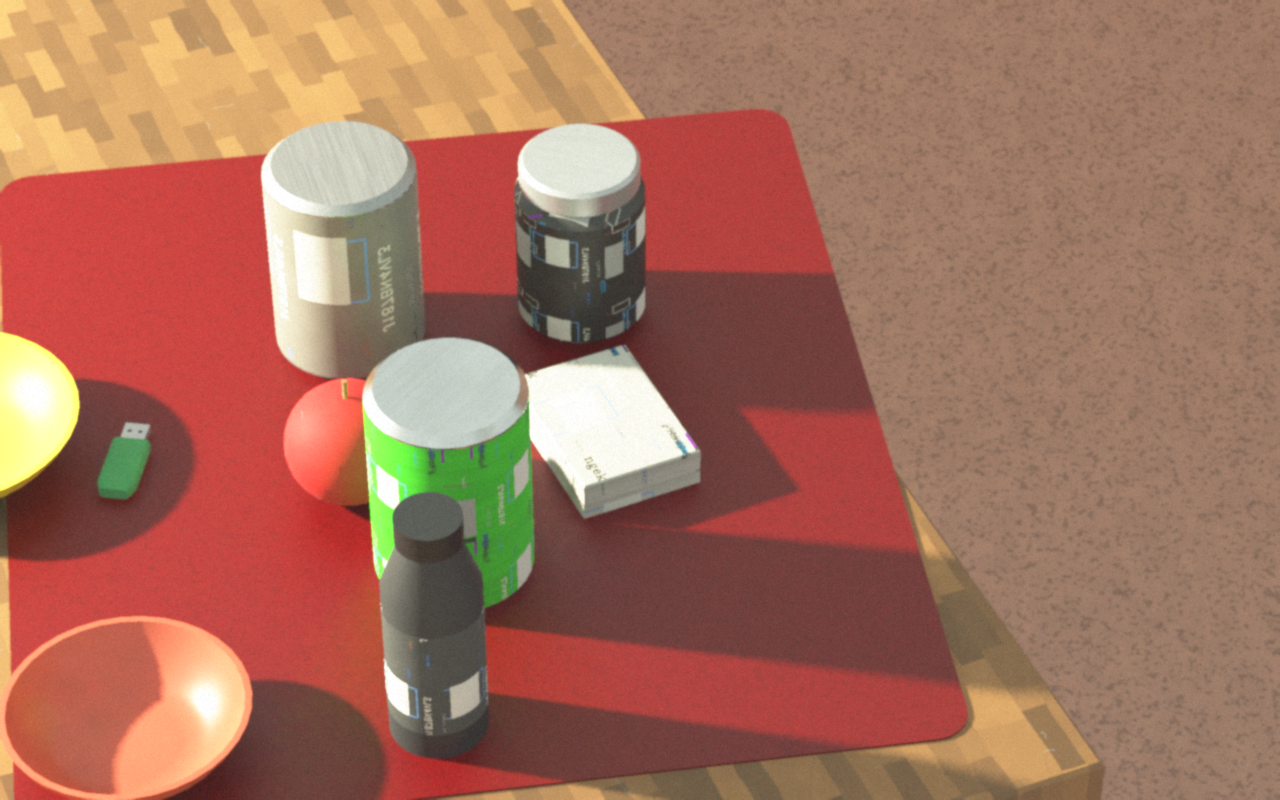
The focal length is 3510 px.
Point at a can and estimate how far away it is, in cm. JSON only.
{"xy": [344, 247], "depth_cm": 167.1}
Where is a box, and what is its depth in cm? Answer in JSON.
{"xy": [608, 432], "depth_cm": 167.1}
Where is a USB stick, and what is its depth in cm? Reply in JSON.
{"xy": [125, 462], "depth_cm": 167.6}
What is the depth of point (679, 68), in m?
3.243
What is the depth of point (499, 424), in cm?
154.4
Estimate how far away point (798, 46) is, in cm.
326.9
